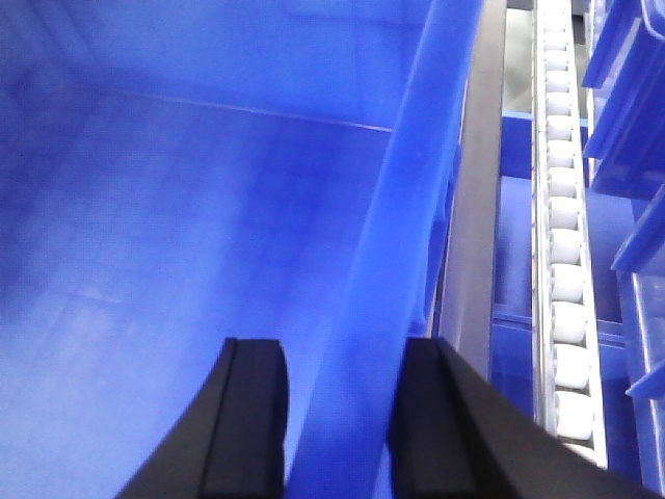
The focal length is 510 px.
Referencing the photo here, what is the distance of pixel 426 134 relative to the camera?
148mm

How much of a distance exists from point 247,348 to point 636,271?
430mm

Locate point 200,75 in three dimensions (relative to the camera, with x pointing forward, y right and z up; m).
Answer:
(0.353, -0.090, 0.108)

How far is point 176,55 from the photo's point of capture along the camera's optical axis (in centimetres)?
34.4

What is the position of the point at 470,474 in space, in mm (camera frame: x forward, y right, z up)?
(77, 21, -36)

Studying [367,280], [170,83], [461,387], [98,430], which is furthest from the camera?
[170,83]

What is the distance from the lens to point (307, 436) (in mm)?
103

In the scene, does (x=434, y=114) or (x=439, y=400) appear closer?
(x=439, y=400)

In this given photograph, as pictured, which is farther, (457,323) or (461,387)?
(457,323)

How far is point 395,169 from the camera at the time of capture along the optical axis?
14.1 cm

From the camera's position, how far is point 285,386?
104 mm

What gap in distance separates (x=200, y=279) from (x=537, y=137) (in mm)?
396

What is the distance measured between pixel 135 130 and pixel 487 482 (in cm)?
34.8

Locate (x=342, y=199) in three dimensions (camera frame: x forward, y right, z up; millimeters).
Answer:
(319, 7, 21)

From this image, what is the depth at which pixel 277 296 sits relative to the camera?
29.1cm

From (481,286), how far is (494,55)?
236 mm

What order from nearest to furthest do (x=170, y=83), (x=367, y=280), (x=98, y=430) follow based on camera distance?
(x=367, y=280) → (x=98, y=430) → (x=170, y=83)

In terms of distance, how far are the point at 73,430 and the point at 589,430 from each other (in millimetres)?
315

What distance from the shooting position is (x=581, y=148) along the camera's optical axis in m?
0.512

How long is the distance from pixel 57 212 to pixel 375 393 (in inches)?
12.00

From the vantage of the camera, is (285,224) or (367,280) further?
(285,224)

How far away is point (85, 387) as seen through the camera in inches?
10.57

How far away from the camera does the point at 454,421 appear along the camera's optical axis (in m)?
0.088
